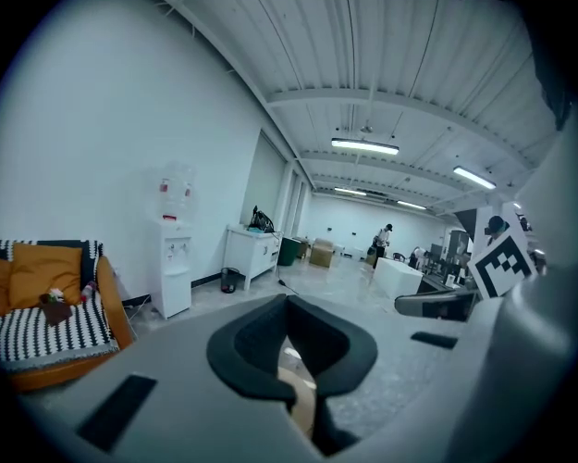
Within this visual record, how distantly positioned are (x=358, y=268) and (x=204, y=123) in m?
5.17

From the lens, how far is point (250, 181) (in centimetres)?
239.7

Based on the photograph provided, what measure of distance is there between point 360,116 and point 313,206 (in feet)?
13.34

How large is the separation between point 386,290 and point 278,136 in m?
4.05

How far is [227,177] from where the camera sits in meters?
1.67

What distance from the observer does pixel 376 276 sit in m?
3.30

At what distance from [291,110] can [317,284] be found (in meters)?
3.23

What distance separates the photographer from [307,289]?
226.6cm

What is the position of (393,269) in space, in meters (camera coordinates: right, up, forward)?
(2.218, -0.805, 2.552)

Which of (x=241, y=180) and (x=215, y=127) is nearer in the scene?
(x=215, y=127)

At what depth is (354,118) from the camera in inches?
73.58

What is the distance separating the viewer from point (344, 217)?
541.7 cm

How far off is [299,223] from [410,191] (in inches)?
171.15

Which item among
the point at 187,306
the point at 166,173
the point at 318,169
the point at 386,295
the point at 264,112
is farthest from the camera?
the point at 318,169

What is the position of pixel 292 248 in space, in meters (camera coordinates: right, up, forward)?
(0.083, -0.388, 3.154)

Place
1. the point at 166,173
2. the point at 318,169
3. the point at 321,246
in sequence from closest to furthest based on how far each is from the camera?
the point at 166,173 < the point at 321,246 < the point at 318,169

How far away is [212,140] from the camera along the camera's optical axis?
1295mm

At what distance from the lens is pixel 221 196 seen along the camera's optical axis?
1666 mm

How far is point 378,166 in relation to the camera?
115.49 inches

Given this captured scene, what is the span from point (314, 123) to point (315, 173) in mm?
2865

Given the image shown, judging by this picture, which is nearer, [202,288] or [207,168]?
[207,168]

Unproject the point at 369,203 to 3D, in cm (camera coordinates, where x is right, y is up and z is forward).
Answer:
(320.3, 111.2, 510.2)

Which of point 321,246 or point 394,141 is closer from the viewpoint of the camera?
point 394,141
